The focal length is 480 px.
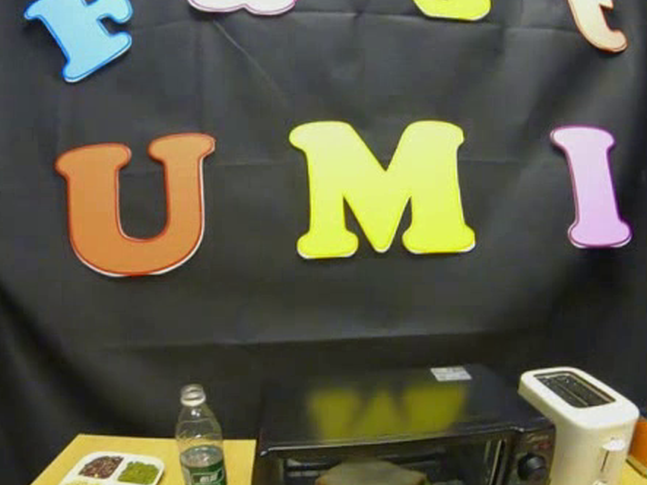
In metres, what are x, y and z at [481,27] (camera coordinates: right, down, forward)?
(0.350, -0.547, 0.877)

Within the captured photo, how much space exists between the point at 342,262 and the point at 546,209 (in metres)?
0.434

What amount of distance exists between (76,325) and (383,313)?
0.583m

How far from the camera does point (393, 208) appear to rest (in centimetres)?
87.4

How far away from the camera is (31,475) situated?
76.5 centimetres

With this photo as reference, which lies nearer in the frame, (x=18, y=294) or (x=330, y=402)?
(x=330, y=402)

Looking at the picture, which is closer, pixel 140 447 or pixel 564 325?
pixel 140 447

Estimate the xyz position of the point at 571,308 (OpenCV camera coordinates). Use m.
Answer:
(0.519, 0.130, 0.862)

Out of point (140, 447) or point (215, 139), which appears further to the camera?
point (215, 139)

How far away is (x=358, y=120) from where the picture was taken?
868 mm

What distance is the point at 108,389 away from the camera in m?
0.786

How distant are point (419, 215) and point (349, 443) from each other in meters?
0.572

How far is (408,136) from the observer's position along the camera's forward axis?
2.881 ft

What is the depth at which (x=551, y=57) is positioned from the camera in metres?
0.852

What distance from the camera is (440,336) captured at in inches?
33.04

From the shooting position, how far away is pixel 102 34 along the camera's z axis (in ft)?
2.582

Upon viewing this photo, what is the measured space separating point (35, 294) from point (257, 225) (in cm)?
45.7
